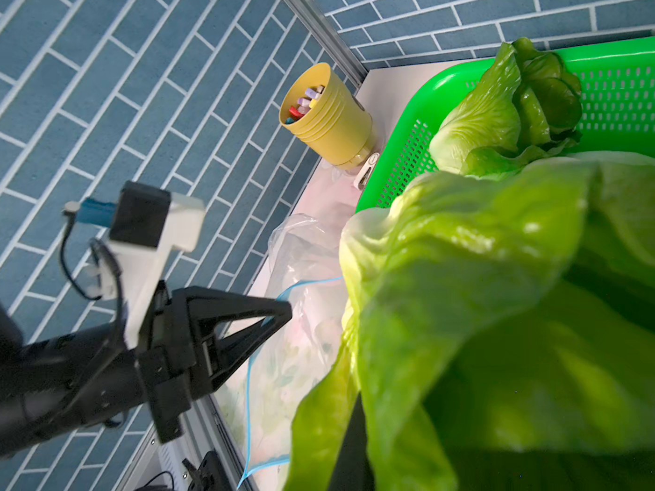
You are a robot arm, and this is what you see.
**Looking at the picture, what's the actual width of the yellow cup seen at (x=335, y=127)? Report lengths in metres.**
0.102

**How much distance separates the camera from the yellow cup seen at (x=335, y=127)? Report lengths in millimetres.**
502

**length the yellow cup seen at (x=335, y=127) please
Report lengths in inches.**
6.8

